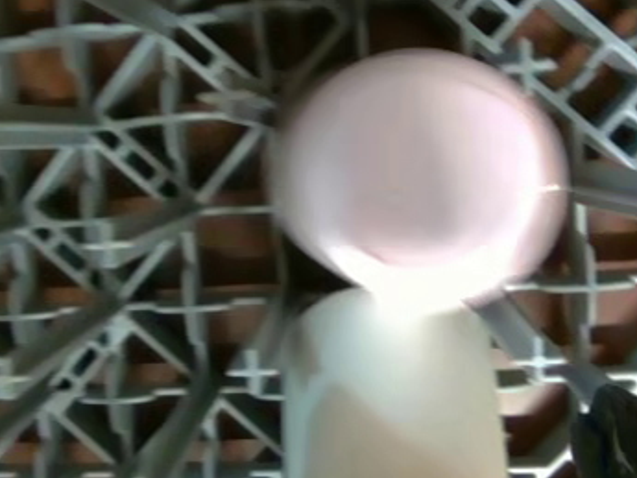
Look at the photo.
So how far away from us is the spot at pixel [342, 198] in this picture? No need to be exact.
16 cm

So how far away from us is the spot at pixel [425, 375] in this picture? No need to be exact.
18 cm

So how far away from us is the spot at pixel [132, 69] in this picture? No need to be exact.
23 cm

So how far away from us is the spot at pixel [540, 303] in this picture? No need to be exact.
25 cm

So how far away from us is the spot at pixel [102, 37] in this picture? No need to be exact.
23 cm

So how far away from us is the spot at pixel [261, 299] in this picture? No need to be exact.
25 cm

